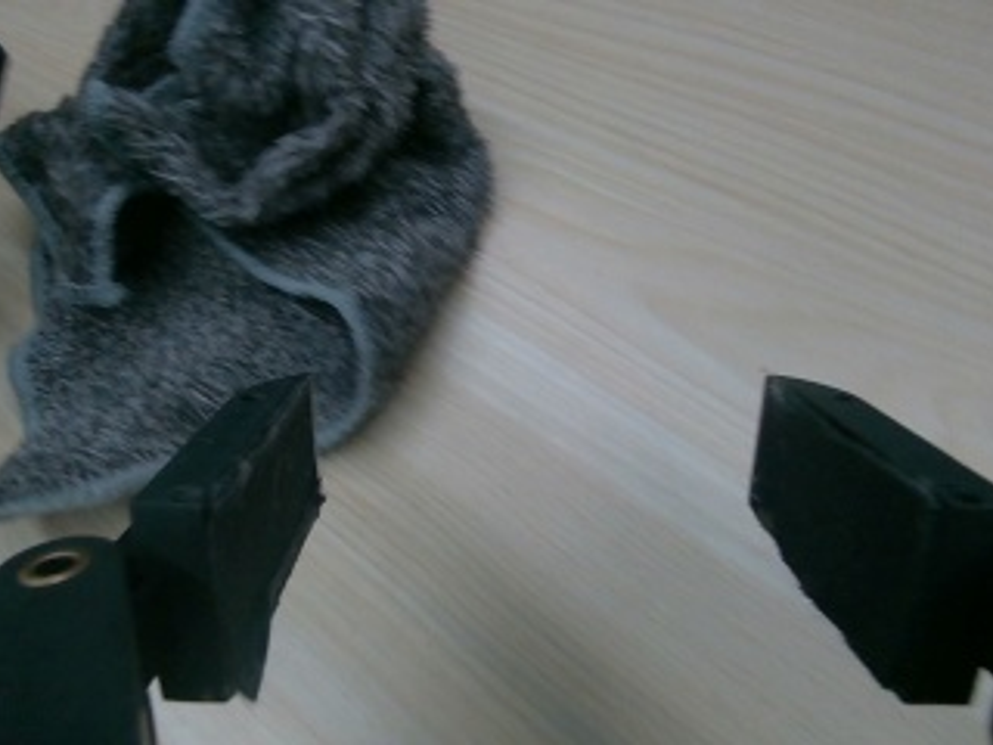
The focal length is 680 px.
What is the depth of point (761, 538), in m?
0.153
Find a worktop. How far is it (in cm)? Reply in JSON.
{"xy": [780, 200], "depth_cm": 20.7}
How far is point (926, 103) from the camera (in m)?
0.227
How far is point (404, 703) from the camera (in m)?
0.139
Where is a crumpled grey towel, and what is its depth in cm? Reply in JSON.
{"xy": [240, 234], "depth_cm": 18.7}
